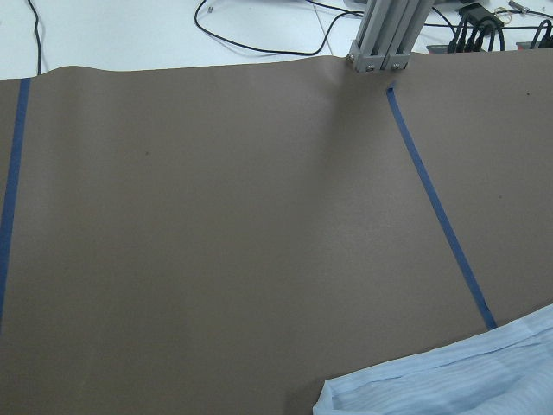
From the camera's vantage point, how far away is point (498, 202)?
1.361ft

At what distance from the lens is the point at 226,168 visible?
40.1 centimetres

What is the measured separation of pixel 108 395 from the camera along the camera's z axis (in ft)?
0.957

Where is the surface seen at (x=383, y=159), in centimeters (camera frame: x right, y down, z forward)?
(11.3, -5.3, 42.6)

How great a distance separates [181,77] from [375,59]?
224 millimetres

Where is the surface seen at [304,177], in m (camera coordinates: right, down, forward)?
(0.028, -0.032, 0.405)

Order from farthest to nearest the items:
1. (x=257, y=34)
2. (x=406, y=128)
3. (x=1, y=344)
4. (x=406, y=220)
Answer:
(x=257, y=34) → (x=406, y=128) → (x=406, y=220) → (x=1, y=344)

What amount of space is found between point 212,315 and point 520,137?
397mm

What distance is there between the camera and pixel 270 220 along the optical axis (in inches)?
14.83

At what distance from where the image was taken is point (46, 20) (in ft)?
2.054

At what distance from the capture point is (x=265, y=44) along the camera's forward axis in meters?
0.652

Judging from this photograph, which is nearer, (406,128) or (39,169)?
(39,169)

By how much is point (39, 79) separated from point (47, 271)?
0.220 meters

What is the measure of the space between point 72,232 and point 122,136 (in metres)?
0.111

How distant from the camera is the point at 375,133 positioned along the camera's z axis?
1.450ft

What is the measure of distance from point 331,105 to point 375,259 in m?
0.188

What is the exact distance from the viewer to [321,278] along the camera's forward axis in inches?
13.92

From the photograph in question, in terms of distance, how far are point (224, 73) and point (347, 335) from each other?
0.315m

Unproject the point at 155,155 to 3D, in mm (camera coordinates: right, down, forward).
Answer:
(-120, -54, 399)

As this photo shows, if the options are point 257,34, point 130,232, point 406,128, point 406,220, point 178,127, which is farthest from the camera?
point 257,34

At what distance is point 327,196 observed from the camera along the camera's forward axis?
1.300 feet

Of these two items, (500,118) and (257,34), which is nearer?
(500,118)

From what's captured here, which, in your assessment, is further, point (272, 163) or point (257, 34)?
point (257, 34)
